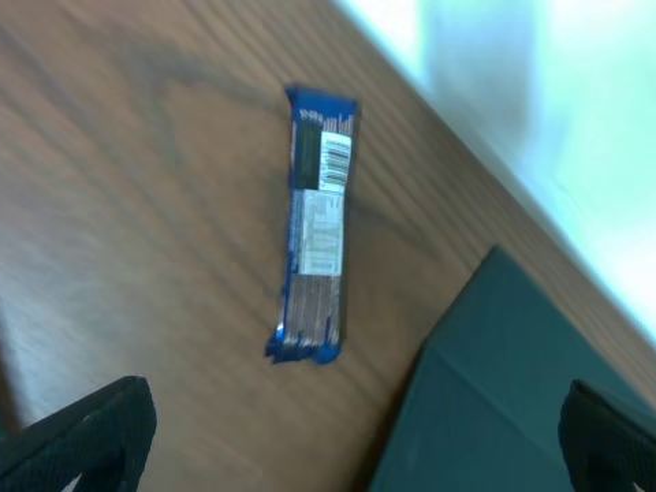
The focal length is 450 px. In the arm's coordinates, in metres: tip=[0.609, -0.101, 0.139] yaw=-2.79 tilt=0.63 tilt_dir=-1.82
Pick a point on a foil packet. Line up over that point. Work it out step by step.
Foil packet: pixel (309, 334)
Spot straight below the gripper: (245, 324)
Error right in the image ≈ 0.028 m
Error up in the image ≈ -0.004 m
Image right, in the arm's axes = (cos(yaw), sin(yaw)) = (cos(-2.79), sin(-2.79)) = (-0.939, -0.344)
Image up, in the arm's axes = (-sin(yaw), cos(yaw)) = (0.344, -0.939)
Move = error right × image right + error up × image up = 0.028 × (-0.939, -0.344) + (-0.004) × (0.344, -0.939) = (-0.028, -0.006) m
Goal = tip + move = (0.609, -0.101) + (-0.028, -0.006) = (0.581, -0.107) m
Distance to move = √((-0.028)² + (-0.006)²) = 0.029 m
Lined up already (within 0.02 m)? 0.029 ≥ 0.02, so no
